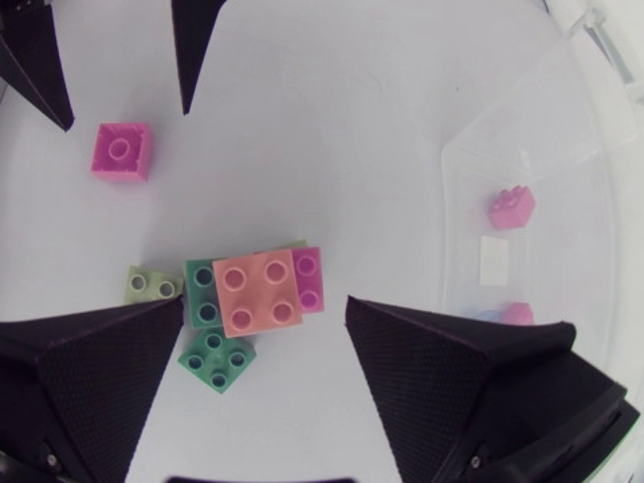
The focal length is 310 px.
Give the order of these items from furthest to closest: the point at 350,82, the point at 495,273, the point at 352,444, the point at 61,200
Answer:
the point at 495,273 > the point at 350,82 > the point at 352,444 > the point at 61,200

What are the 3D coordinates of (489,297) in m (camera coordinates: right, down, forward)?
(0.144, 0.048, 0.230)

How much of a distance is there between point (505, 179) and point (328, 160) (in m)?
0.181

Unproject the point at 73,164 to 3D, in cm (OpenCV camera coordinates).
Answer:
(-15.9, -5.0, 14.5)

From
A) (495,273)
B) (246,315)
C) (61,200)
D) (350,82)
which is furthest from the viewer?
(495,273)

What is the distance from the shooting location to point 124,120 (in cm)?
15.7

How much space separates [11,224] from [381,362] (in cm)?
23.5

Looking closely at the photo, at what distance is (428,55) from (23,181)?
35.4cm

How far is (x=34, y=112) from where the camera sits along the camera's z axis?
0.133m

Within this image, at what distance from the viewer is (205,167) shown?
0.172 meters

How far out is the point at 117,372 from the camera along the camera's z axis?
0.055 meters

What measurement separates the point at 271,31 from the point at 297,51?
0.028m

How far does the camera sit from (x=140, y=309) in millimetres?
71

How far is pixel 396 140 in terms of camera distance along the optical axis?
214 mm

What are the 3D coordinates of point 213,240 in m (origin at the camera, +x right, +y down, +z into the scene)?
(-0.063, 0.000, 0.170)

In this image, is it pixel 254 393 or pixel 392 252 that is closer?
pixel 254 393

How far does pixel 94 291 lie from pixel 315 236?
0.469ft

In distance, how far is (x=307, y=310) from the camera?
0.143 m

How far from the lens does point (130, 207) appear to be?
0.512 feet

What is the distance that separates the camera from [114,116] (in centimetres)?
15.5

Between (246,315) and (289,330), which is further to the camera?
(289,330)

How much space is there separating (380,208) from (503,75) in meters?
0.262
